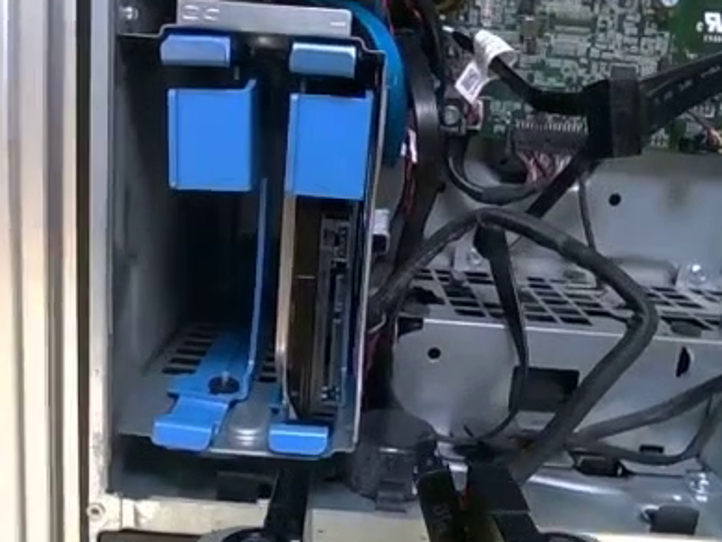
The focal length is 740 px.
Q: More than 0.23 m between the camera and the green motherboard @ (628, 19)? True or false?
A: true
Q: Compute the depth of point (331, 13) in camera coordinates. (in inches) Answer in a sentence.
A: From the lens, point (331, 13) is about 7.2 in away.
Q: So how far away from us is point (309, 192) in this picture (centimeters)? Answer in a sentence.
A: The camera is separated from point (309, 192) by 19.2 cm.
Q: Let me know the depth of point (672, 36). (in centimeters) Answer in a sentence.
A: From the viewpoint of this photo, point (672, 36) is 31.5 cm away.
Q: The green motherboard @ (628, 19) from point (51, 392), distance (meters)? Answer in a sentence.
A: A string stretched from the green motherboard @ (628, 19) to point (51, 392) would measure 0.323 m.
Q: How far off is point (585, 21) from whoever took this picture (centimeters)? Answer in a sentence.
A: The range from the camera to point (585, 21) is 31.3 cm.
